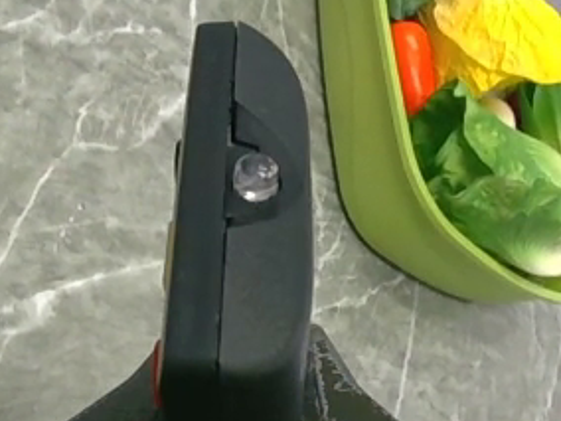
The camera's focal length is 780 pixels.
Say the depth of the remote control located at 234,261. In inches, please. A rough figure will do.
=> 3 inches
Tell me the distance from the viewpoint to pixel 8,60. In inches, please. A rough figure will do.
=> 16 inches
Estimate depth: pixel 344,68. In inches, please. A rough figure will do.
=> 24 inches
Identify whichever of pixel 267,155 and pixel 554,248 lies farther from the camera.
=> Pixel 554,248
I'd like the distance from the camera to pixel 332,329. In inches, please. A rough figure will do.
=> 20 inches
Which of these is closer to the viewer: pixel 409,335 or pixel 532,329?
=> Pixel 409,335
